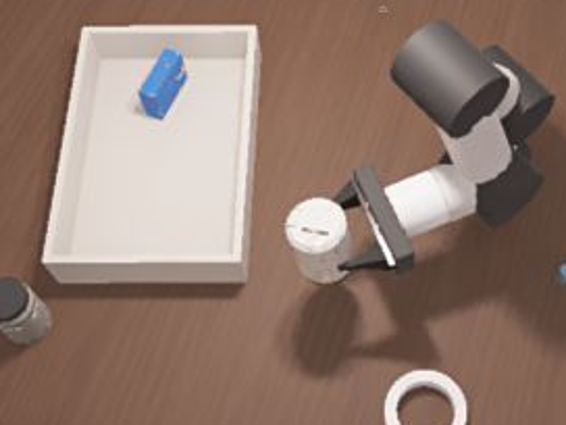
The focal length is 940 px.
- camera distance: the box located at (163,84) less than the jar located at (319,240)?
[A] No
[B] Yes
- [A]
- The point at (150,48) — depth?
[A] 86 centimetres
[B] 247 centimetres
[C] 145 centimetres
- [C]
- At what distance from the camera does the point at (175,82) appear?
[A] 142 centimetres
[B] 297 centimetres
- [A]
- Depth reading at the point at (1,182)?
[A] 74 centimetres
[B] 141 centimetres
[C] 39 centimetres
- [B]
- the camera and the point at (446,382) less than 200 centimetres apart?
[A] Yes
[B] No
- [A]
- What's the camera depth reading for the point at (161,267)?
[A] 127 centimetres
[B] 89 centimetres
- [A]
